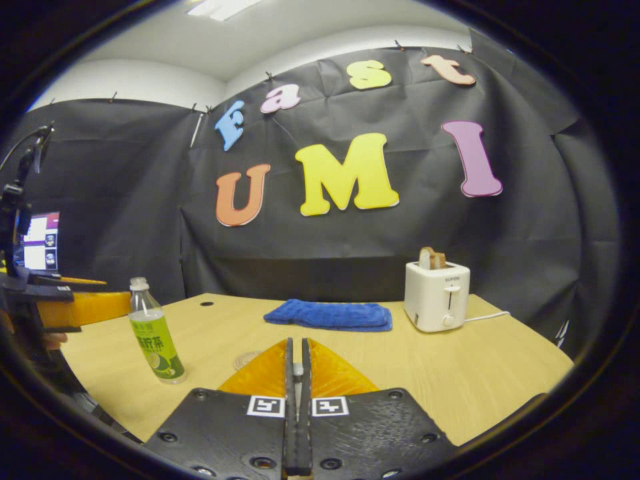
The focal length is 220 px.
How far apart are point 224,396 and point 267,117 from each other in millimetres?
1137

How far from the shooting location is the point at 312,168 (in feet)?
2.441

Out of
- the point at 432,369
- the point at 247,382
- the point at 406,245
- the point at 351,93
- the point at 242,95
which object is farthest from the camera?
the point at 242,95

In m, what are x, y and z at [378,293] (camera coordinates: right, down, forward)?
(0.188, 0.189, 0.648)

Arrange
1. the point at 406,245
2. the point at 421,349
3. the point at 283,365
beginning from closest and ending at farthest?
1. the point at 283,365
2. the point at 421,349
3. the point at 406,245

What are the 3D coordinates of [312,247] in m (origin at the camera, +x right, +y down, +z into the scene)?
(-0.025, 0.029, 0.716)

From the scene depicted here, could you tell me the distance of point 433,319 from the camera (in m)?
0.385

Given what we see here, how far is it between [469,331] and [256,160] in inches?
39.83

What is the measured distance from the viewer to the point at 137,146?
0.759 metres

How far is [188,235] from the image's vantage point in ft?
3.049

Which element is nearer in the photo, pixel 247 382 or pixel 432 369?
pixel 247 382

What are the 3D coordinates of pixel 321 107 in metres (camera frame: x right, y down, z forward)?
(0.023, -0.652, 0.763)

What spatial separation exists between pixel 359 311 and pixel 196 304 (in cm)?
58.7

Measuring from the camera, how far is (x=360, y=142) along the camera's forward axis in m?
0.680

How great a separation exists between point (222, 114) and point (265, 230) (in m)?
0.981

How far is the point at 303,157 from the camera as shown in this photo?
0.763 m

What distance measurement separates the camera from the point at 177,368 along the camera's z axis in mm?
215

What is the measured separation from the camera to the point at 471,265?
54.4 cm

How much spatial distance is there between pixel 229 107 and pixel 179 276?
3.862ft

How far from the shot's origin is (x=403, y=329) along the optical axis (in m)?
0.440

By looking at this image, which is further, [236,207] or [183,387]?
[236,207]

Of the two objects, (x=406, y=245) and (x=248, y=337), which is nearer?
(x=248, y=337)

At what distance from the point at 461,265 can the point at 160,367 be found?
0.772m
